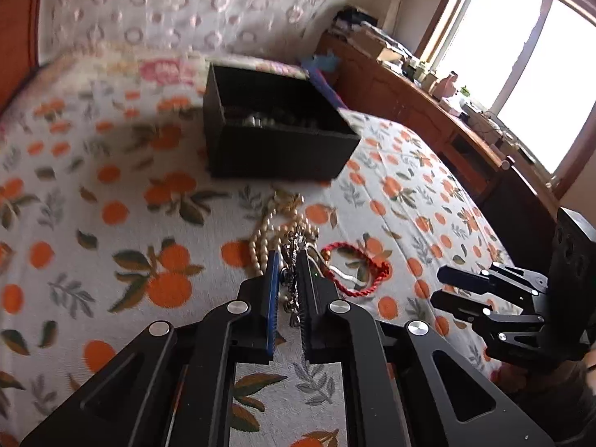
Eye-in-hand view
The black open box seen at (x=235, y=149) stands 6 cm high.
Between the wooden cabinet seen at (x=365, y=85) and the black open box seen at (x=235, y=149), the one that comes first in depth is the black open box.
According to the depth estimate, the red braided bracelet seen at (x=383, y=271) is 20 cm from the camera.
